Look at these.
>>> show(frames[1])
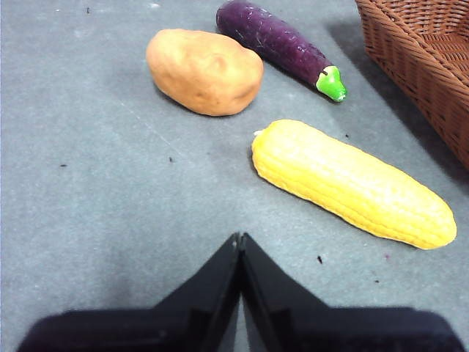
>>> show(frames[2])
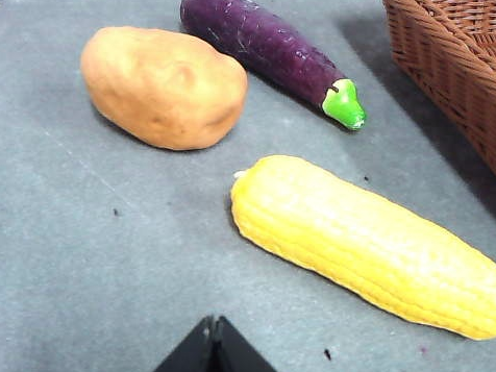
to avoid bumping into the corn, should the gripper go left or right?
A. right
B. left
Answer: B
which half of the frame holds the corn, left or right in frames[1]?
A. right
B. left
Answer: A
